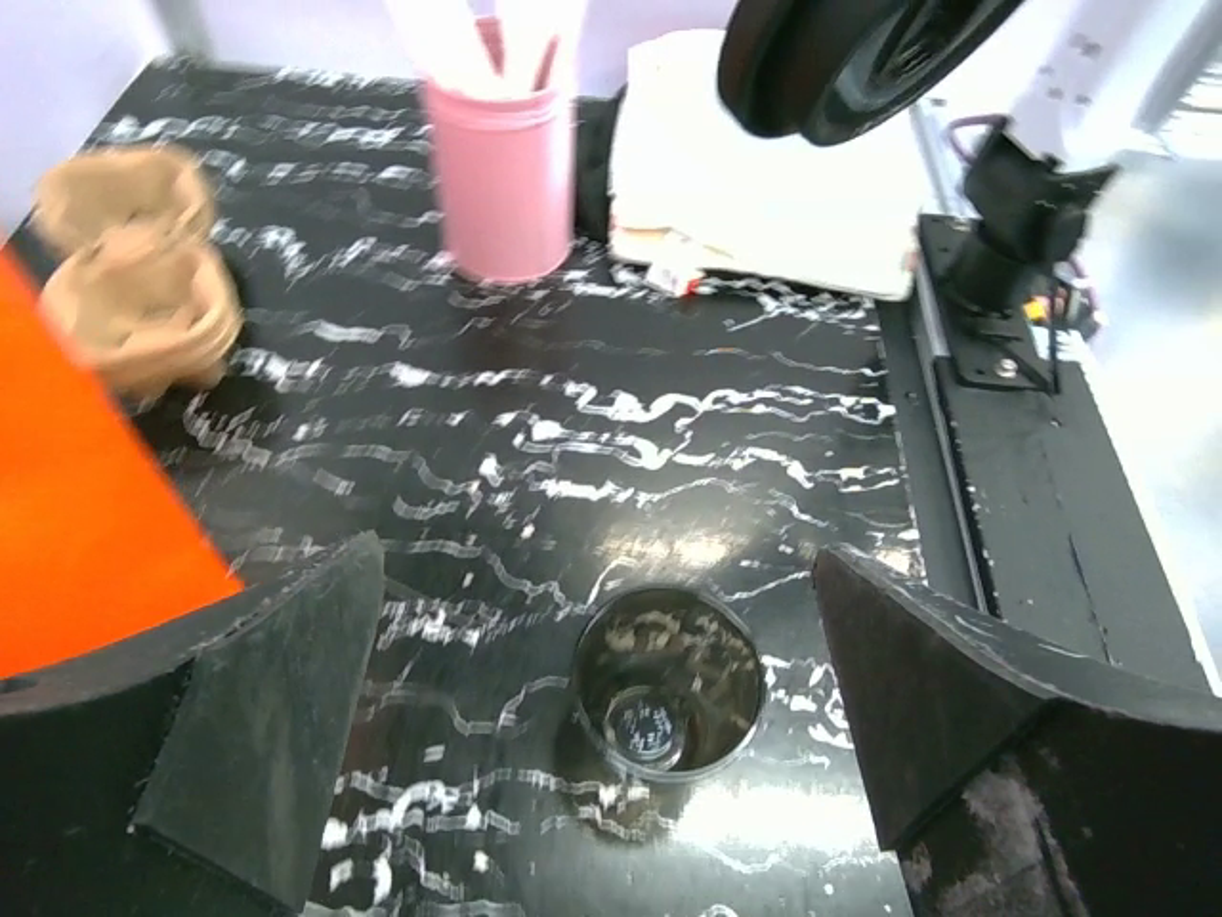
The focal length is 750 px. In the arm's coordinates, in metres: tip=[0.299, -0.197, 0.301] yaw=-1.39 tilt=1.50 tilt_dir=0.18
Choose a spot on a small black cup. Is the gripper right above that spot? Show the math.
Small black cup: at (669, 673)
Going straight down, the gripper lands at: (589, 834)
Error right in the image ≈ 0.044 m
Error up in the image ≈ 0.086 m
Image right, in the arm's axes = (cos(yaw), sin(yaw)) = (cos(-1.39), sin(-1.39)) = (0.180, -0.984)
Image up, in the arm's axes = (-sin(yaw), cos(yaw)) = (0.984, 0.180)
Move = error right × image right + error up × image up = 0.044 × (0.180, -0.984) + 0.086 × (0.984, 0.180) = (0.093, -0.028) m
Goal = tip + move = (0.299, -0.197) + (0.093, -0.028) = (0.392, -0.225) m
Length of the move = √(0.093² + (-0.028)²) = 0.097 m
Lined up (within 0.02 m)? 0.097 ≥ 0.02, so no
